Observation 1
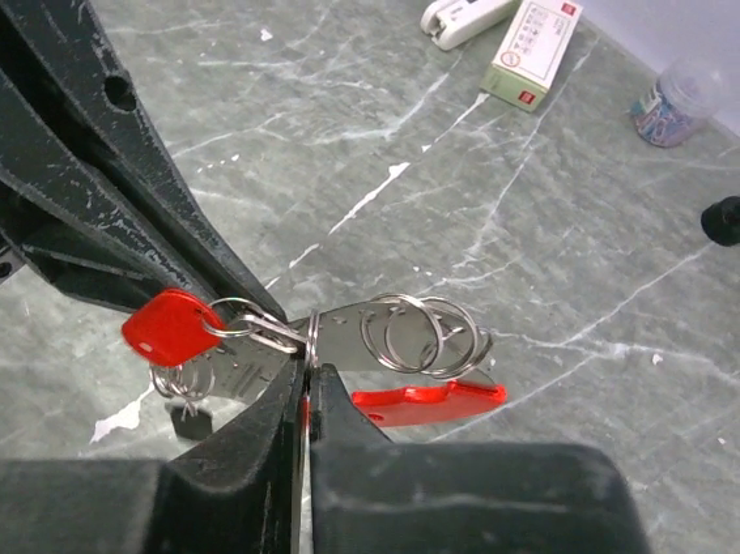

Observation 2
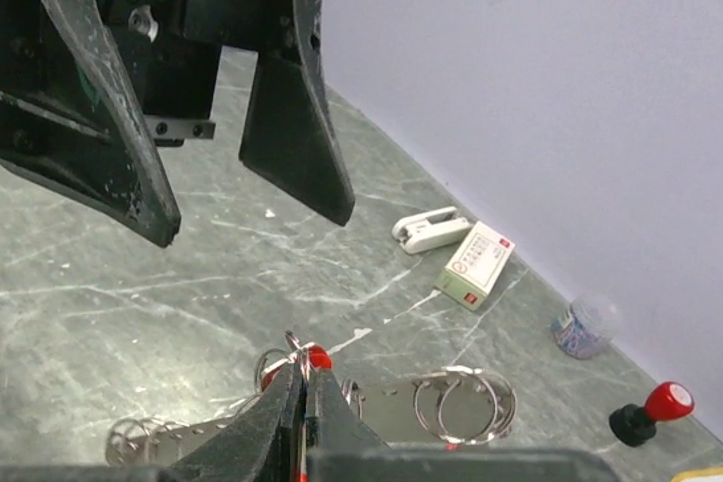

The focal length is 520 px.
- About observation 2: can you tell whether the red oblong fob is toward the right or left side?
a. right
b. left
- a
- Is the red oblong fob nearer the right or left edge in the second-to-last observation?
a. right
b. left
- b
